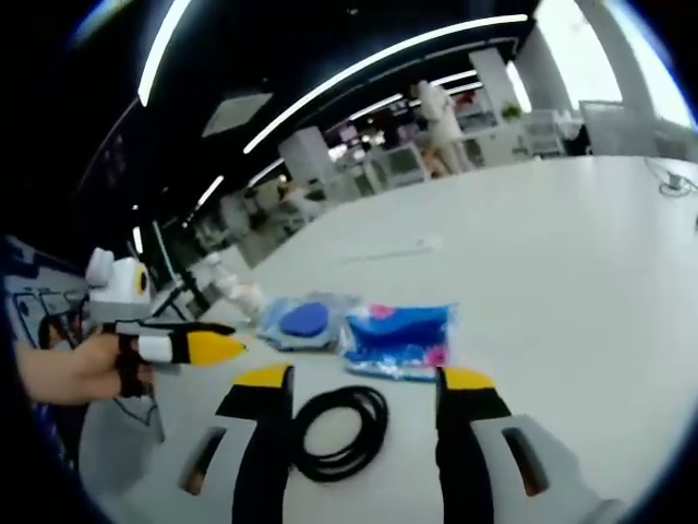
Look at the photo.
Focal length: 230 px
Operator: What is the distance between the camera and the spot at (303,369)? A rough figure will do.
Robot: Around 29 cm.
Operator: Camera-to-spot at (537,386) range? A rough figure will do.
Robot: I'd estimate 14 cm.
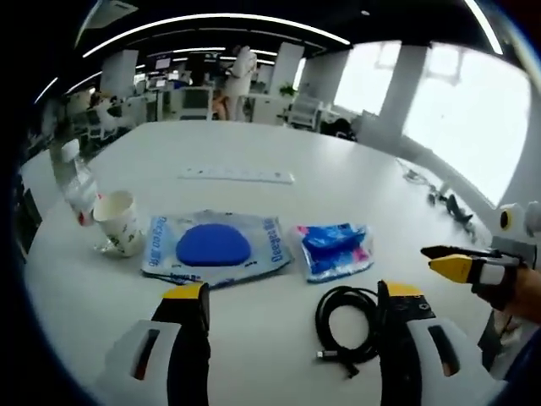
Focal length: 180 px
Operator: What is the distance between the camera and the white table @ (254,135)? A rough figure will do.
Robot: Around 70 cm.
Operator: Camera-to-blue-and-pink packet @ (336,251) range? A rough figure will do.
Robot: I'd estimate 28 cm.
